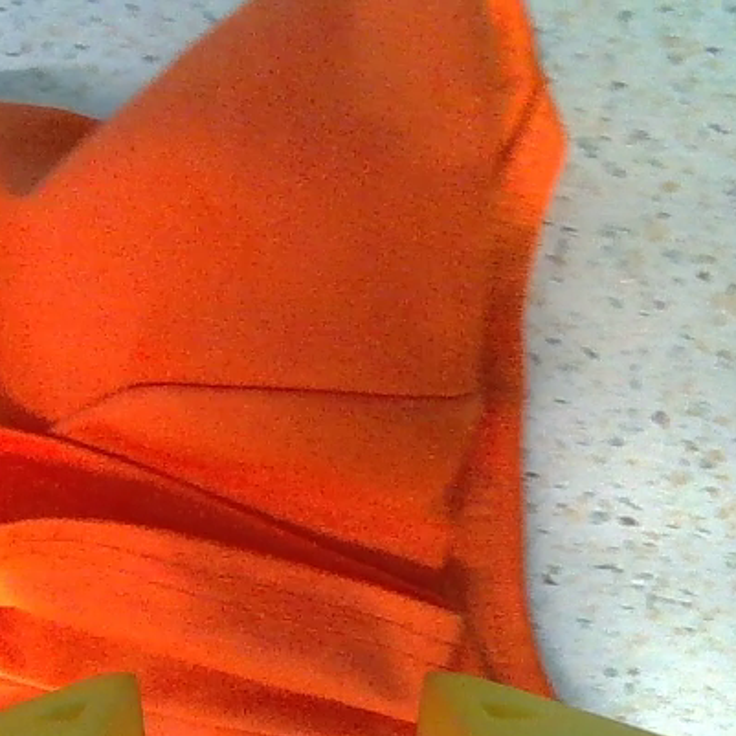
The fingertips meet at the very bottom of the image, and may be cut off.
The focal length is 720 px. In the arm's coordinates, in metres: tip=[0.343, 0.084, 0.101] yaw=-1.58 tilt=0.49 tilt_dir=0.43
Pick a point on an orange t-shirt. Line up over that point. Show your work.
Orange t-shirt: at (145, 391)
Where the gripper would land: (349, 588)
Gap right in the image ≈ -0.044 m
Gap up in the image ≈ 0.046 m
Image right, in the arm's axes = (cos(yaw), sin(yaw)) = (cos(-1.58), sin(-1.58)) = (-0.009, -1.000)
Image up, in the arm's axes = (-sin(yaw), cos(yaw)) = (1.000, -0.009)
Move = gap right × image right + gap up × image up = -0.044 × (-0.009, -1.000) + 0.046 × (1.000, -0.009) = (0.046, 0.044) m
Target = tip + move = (0.343, 0.084) + (0.046, 0.044) = (0.389, 0.128) m
Distance to move = √(0.046² + 0.044²) = 0.064 m
Lined up to begin with (within 0.02 m)? 0.064 ≥ 0.02, so no
